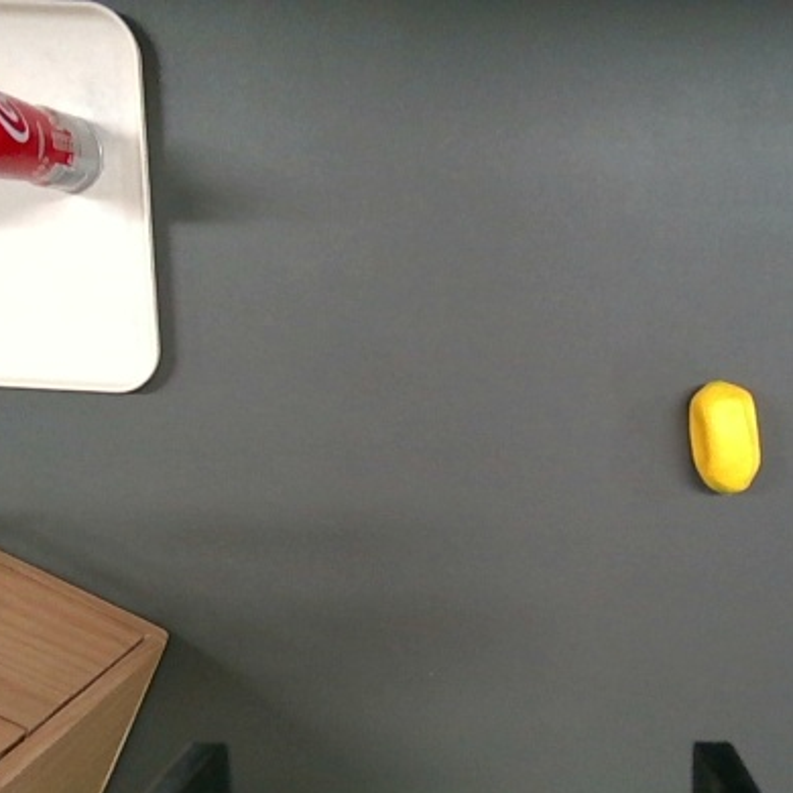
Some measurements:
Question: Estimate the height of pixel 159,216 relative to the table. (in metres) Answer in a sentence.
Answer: It's 0.000 m up.

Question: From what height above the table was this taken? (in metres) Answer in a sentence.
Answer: The camera is at 0.589 m.

